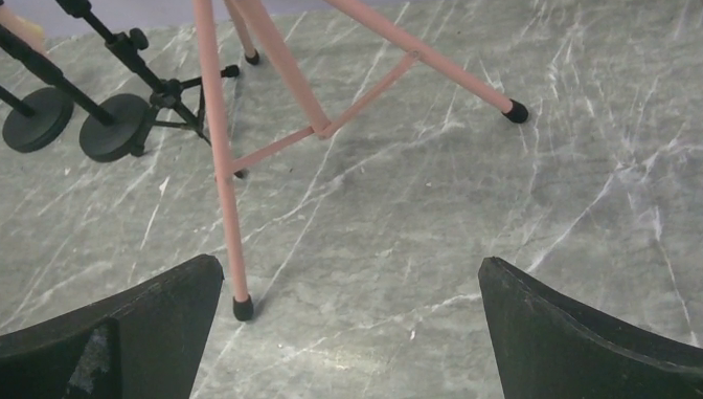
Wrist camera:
Point x=451, y=379 sits 38.1 cm from the camera.
The estimated depth of point x=138, y=376 from the camera is 9.7 cm.
In camera coordinates, point x=220, y=353 has a depth of 45.5 cm.
Point x=542, y=0 is at a depth of 53.6 cm.
The photo places point x=656, y=204 at a depth of 39.5 cm.
Point x=380, y=342 has a depth from the camera of 41.3 cm.
In camera coordinates, point x=638, y=320 has a depth of 35.9 cm.
